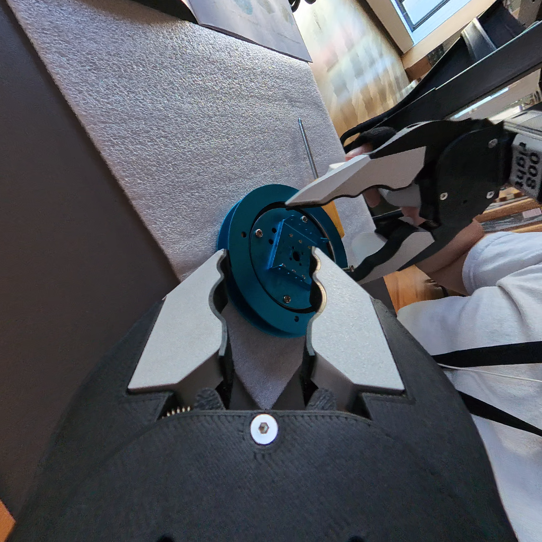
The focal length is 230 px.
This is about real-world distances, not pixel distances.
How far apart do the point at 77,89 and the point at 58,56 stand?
0.017 meters

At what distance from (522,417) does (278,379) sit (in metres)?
0.221

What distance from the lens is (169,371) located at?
6.6 cm

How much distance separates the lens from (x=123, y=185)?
0.126 meters

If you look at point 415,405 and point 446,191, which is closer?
point 415,405

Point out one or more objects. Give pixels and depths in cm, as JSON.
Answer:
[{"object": "printed sheet", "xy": [258, 26], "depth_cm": 25.3}, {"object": "disc", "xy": [243, 281], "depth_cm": 14.5}]

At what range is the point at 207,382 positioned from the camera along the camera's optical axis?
7.0cm

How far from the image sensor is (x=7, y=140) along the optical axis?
0.327ft

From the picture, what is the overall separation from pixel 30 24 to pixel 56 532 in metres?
0.199

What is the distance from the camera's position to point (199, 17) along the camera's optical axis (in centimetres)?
19.5

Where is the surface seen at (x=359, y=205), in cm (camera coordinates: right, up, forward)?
(13.1, 9.7, 33.5)

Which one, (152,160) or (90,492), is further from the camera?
(152,160)

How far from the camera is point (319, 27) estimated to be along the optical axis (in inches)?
90.21

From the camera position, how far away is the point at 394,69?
4.571 meters

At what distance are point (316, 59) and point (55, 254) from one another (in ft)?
9.274

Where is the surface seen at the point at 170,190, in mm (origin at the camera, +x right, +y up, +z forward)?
(-64, 51, 144)

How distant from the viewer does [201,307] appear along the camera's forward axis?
0.290 ft
